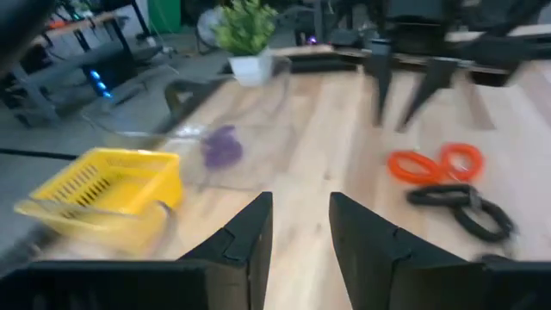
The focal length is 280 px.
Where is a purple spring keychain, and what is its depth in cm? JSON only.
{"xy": [220, 146], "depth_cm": 41.5}
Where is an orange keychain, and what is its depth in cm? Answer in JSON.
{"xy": [441, 171], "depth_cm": 30.6}
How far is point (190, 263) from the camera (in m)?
0.036
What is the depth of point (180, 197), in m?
0.357
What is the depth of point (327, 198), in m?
0.315
